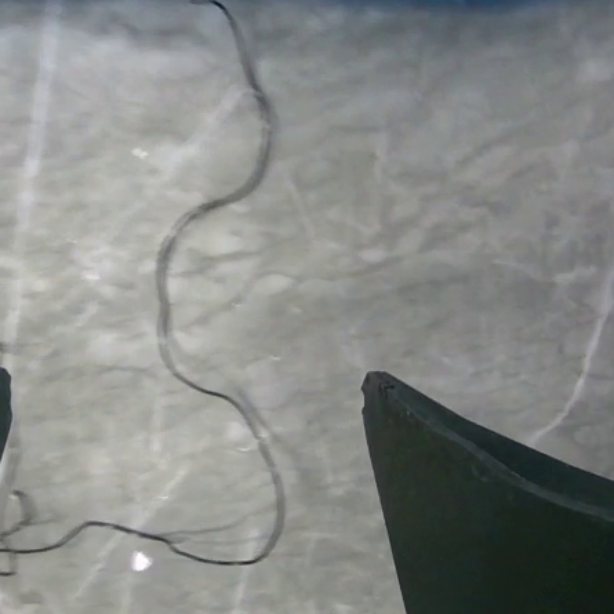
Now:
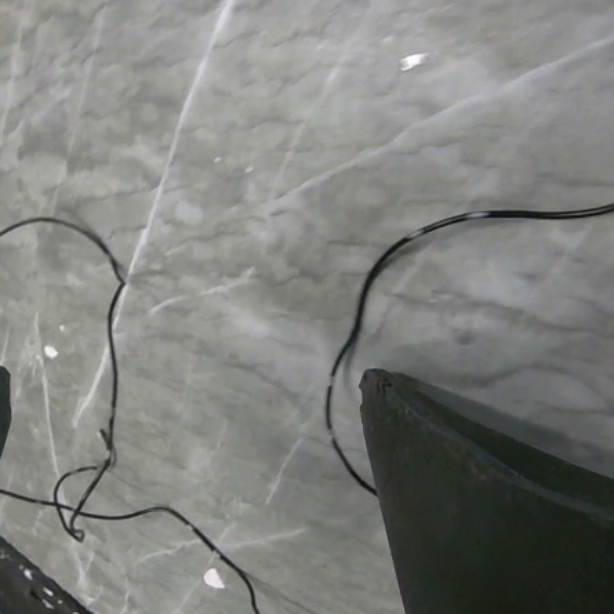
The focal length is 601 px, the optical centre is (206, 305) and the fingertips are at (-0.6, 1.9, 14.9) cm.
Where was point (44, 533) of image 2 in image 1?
out of view
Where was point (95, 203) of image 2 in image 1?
out of view
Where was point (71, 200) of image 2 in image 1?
out of view
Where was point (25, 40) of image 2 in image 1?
out of view
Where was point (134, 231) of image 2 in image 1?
[6, 315]
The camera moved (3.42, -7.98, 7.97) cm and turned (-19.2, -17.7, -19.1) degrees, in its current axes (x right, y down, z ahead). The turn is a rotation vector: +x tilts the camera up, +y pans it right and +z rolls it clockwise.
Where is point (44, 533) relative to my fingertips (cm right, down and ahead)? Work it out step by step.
In image 1: out of view, so can't triangulate
Estimated depth ~ 29.0 cm
Right of the camera = (x - centre x) * depth / focal length = (44 - 206) * 29.0 / 601 = -7.8 cm
Down from the camera = (y - centre y) * depth / focal length = (533 - 305) * 29.0 / 601 = 11.0 cm
From the fingertips = (right, down, depth) - fingertips = (-7.8, 11.0, 29.0) - (-0.6, 1.9, 14.9) = (-7.2, 9.1, 14.1) cm
Between the fingers? no
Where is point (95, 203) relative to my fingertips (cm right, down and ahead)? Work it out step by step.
In image 1: out of view, so can't triangulate
Estimated depth ~ 19.8 cm
Right of the camera = (x - centre x) * depth / focal length = (95 - 206) * 19.8 / 601 = -3.7 cm
Down from the camera = (y - centre y) * depth / focal length = (203 - 305) * 19.8 / 601 = -3.4 cm
From the fingertips = (right, down, depth) - fingertips = (-3.7, -3.4, 19.8) - (-0.6, 1.9, 14.9) = (-3.1, -5.3, 4.9) cm
Between the fingers? no
